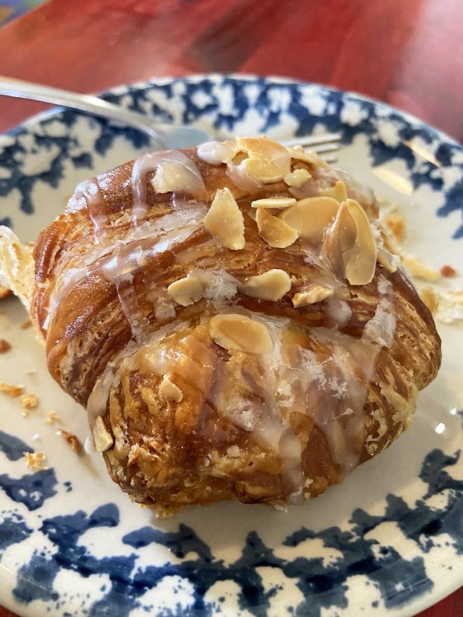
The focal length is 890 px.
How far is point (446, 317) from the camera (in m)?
0.23
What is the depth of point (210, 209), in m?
0.19
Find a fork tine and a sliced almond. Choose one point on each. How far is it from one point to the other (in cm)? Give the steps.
Fork tine: at (314, 140), depth ≈ 27.4 cm
Sliced almond: at (352, 244), depth ≈ 19.1 cm
Gap across the image ≈ 3.8 cm
Depth gap = 27.4 − 19.1 = 8.3 cm
Distance = √(gap across the image² + depth gap²) = √(3.8² + 8.3²) = 9.1 cm
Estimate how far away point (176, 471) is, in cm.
18.2
